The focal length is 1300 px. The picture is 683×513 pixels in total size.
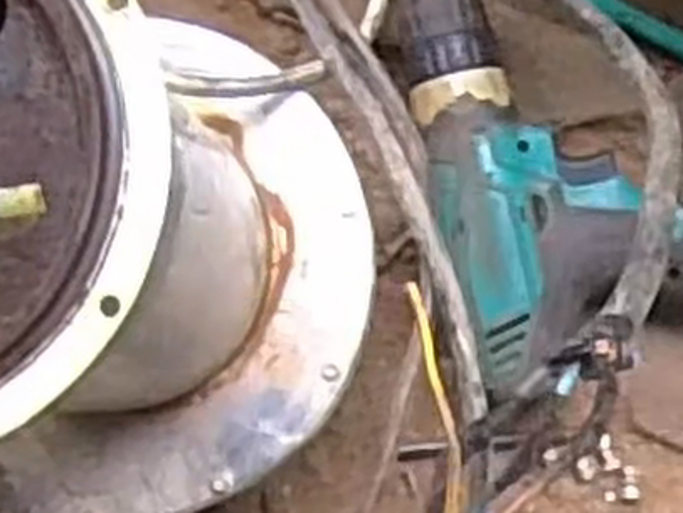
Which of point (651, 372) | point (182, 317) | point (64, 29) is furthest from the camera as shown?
point (651, 372)

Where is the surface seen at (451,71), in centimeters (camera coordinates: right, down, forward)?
(4.7, -7.9, 56.2)

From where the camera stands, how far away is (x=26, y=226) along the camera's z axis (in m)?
0.302

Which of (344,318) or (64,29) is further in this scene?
(344,318)

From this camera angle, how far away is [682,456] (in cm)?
58.1

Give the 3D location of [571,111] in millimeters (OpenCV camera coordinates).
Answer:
(106, -66, 601)

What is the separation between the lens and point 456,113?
1.830ft

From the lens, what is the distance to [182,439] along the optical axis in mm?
529

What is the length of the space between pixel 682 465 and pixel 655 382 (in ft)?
0.133

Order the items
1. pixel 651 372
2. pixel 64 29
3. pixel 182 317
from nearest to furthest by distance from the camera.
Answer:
pixel 64 29 < pixel 182 317 < pixel 651 372

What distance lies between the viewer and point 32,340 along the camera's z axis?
0.297 meters

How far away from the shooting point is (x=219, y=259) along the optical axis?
51.9 cm

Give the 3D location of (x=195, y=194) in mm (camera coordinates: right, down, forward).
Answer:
(-57, -24, 513)

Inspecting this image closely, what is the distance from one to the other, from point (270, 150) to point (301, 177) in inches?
0.67

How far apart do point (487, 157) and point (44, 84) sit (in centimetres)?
28.2

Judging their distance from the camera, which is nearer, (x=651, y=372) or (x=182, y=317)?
(x=182, y=317)

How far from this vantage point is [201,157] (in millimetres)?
513

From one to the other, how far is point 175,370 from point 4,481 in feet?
0.280

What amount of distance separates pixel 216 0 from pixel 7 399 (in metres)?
0.377

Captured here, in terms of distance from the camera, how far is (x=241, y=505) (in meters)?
0.616

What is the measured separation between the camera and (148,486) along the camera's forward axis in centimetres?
52.7

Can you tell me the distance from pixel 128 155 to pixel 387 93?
0.227m

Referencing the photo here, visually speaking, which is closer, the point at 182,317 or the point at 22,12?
the point at 22,12
